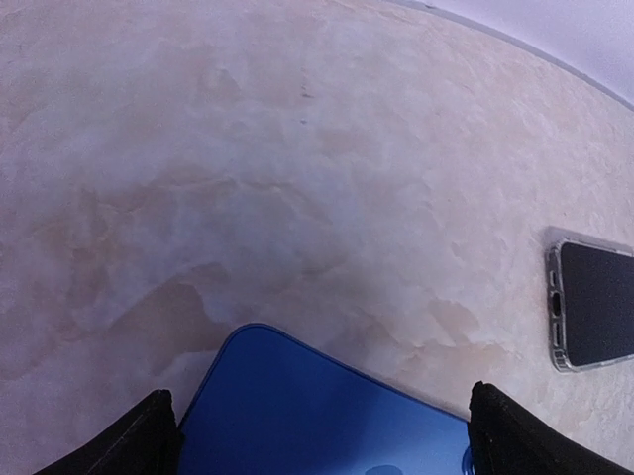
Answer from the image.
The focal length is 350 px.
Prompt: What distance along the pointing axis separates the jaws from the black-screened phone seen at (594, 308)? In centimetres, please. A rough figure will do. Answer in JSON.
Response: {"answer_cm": 6}

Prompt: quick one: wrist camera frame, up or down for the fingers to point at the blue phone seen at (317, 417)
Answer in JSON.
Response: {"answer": "down"}

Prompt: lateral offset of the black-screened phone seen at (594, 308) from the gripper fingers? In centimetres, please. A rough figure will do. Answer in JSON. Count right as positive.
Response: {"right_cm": 16}

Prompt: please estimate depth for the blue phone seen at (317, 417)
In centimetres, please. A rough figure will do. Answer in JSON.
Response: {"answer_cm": 11}

